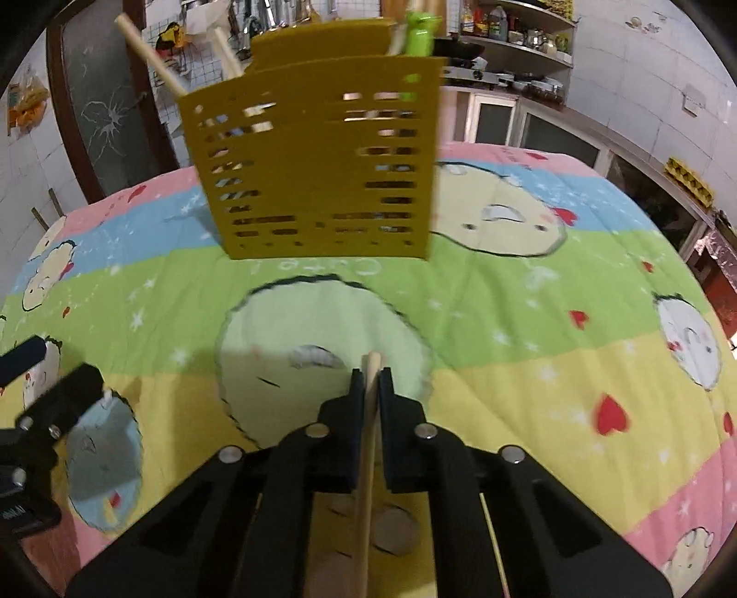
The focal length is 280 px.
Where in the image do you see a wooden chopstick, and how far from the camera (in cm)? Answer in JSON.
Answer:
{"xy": [365, 482], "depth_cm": 10.0}

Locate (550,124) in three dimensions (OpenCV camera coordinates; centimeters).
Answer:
(83.9, -82.6, 92.1)

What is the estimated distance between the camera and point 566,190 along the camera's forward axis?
0.245 m

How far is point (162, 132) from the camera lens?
0.963 meters

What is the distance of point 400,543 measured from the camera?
0.083 m

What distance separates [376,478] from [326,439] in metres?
0.048

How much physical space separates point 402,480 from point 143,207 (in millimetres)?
391

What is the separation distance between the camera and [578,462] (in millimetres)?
93

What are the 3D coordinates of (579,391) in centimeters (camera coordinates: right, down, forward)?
(11.2, 4.8, 11.5)

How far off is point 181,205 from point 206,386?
22.6 cm

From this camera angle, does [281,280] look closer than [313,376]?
No

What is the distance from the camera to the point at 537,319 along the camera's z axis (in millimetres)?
146

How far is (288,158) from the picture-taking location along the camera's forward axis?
0.458ft

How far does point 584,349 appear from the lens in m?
0.128

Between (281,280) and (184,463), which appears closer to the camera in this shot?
(184,463)

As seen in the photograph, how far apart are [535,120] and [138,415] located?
1.598 meters

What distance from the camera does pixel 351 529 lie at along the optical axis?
0.089 metres

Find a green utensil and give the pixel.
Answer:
(417, 27)

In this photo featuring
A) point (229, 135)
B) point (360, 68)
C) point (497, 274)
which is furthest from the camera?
point (497, 274)

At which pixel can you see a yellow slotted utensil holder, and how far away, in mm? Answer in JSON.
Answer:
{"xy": [318, 161], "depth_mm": 141}
